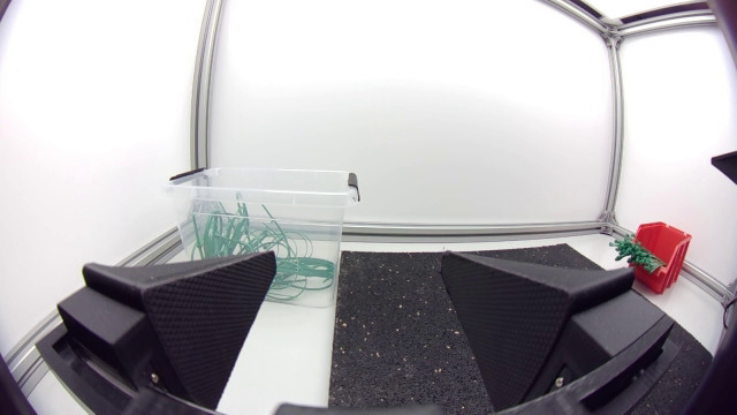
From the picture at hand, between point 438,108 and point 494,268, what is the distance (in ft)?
1.923

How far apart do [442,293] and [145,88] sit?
654 millimetres

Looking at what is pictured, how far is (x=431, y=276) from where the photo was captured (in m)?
0.427

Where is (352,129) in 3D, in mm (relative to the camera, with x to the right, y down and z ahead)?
(-11, -136, 604)

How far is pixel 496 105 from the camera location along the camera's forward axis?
1.949 feet

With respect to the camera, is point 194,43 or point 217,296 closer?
point 217,296

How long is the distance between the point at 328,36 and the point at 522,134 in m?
0.572

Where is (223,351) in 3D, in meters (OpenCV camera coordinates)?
(-0.047, 0.057, 0.070)

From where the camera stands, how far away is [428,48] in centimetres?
56.6

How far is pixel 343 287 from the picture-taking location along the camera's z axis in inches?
15.27

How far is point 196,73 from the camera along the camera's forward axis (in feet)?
1.686

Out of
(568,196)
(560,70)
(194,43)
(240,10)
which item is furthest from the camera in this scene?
(568,196)

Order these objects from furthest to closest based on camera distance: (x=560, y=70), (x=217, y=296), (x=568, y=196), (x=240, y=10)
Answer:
(x=568, y=196), (x=560, y=70), (x=240, y=10), (x=217, y=296)

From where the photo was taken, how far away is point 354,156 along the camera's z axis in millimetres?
616

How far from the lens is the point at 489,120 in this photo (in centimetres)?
60.2

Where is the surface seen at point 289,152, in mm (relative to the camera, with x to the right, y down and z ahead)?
(-164, -84, 612)

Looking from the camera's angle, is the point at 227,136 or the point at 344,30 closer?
the point at 344,30

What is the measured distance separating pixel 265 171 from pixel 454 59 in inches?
20.42

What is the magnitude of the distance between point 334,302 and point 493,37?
73.3 centimetres

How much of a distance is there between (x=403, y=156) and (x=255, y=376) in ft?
1.772

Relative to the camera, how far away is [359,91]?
587mm

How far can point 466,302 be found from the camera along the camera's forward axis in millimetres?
88

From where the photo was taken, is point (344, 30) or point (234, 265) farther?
point (344, 30)
